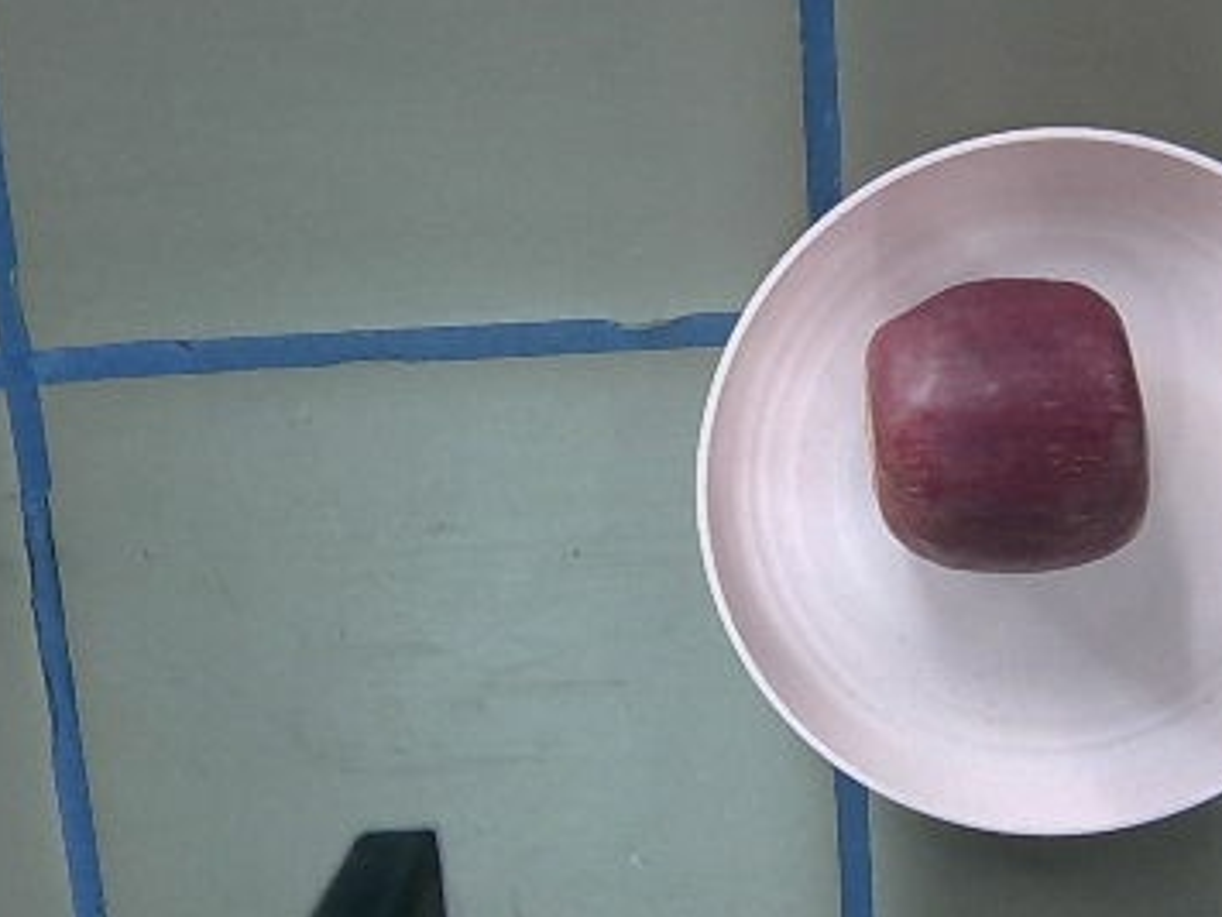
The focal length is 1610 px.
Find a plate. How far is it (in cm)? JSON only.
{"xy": [1110, 692], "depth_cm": 46.9}
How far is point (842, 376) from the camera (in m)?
0.454
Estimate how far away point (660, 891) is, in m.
0.496
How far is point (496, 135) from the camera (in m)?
0.454
